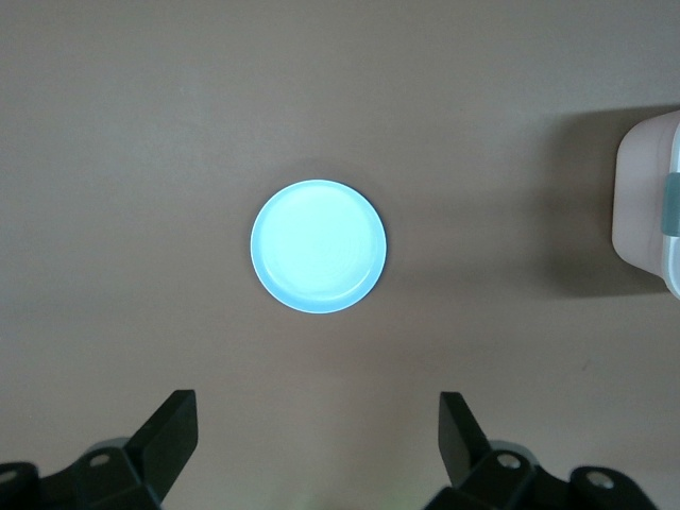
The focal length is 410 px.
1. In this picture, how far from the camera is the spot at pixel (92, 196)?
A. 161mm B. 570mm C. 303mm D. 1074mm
B. 570mm
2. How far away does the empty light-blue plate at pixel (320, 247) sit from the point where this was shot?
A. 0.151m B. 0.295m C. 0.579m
C. 0.579m
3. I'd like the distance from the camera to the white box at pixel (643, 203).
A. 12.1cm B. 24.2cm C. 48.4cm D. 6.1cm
C. 48.4cm
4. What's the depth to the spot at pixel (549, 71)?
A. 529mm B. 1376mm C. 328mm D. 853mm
A. 529mm
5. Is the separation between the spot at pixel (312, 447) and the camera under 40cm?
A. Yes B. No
B. No
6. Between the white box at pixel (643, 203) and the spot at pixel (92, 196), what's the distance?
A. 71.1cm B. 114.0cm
A. 71.1cm
